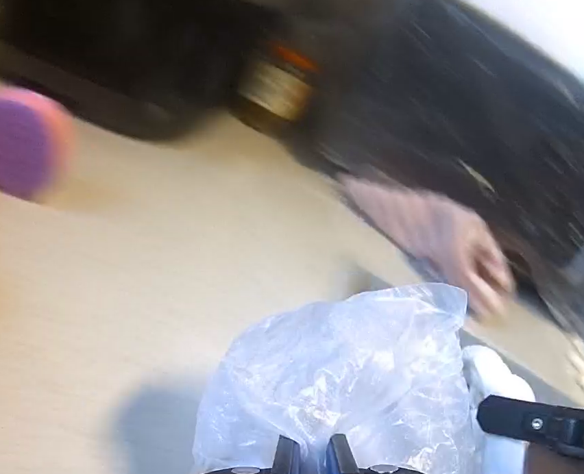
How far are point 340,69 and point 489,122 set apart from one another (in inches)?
7.64

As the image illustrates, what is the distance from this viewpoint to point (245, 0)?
452mm

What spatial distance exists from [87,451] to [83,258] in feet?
0.473

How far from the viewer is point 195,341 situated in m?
0.301

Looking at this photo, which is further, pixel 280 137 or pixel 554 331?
pixel 280 137

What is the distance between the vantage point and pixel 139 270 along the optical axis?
1.092 ft

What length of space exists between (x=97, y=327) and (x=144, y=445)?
8.0cm

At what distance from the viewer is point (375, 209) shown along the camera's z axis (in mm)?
570

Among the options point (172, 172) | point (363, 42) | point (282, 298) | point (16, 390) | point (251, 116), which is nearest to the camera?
point (16, 390)

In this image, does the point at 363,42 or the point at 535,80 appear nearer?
the point at 535,80

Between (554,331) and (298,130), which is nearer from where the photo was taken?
(554,331)

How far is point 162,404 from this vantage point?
250mm

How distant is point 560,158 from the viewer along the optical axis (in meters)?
0.519

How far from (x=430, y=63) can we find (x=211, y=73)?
0.773 ft

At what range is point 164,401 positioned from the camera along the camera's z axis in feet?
0.828

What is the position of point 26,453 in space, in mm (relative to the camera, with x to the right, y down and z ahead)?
(-119, 91, 190)

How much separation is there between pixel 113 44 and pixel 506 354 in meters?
0.489

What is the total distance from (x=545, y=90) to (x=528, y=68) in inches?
1.17

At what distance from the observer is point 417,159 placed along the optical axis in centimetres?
57.7

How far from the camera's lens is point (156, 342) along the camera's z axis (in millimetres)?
285

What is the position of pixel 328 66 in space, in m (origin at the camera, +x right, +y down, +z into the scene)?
(0.047, -0.227, 0.655)

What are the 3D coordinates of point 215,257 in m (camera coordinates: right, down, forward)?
(-0.057, 0.015, 0.385)

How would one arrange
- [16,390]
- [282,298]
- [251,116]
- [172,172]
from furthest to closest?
1. [251,116]
2. [172,172]
3. [282,298]
4. [16,390]
